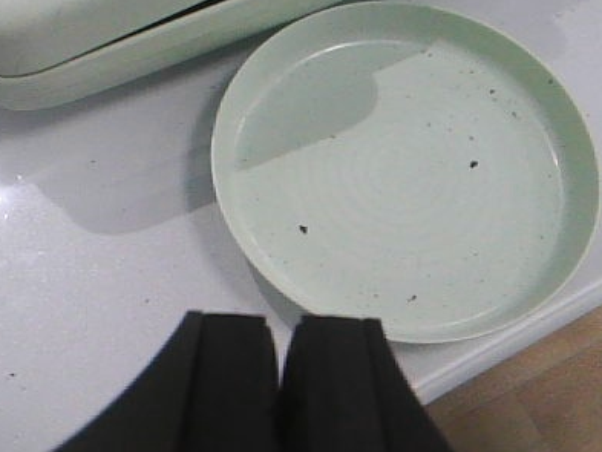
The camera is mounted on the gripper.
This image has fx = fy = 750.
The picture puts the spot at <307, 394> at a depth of 9.3 cm.
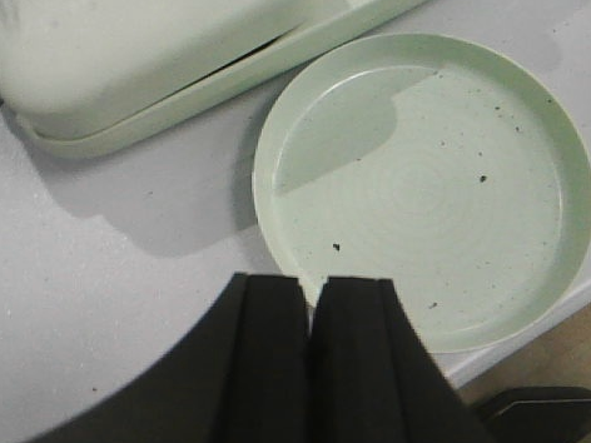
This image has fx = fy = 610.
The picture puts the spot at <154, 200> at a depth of 34.8 cm.
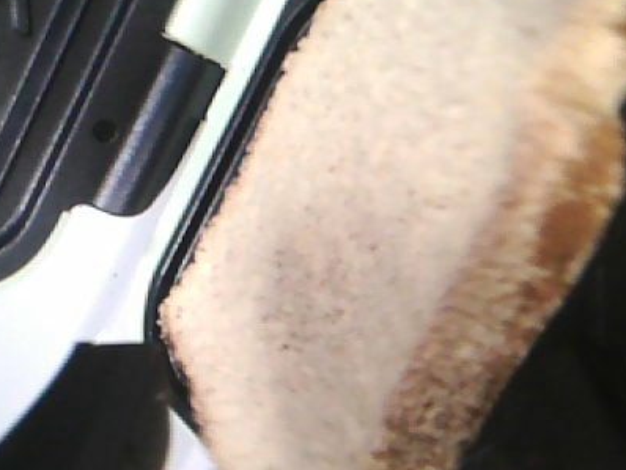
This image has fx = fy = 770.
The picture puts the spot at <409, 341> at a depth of 11.3 cm.
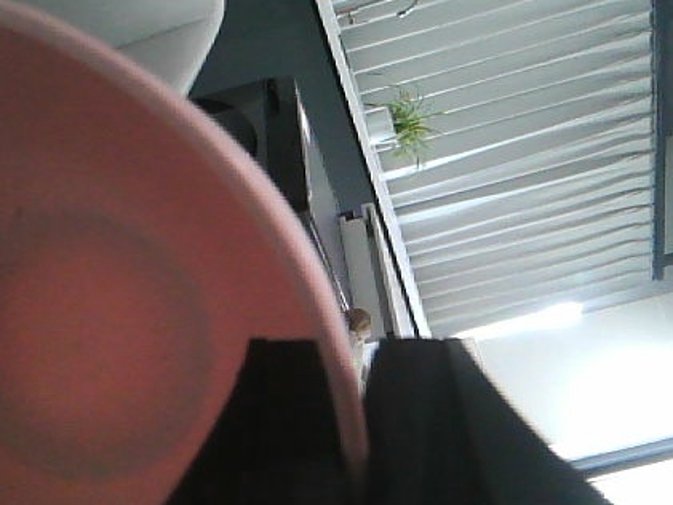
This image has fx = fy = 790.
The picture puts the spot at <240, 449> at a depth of 8.5 cm.
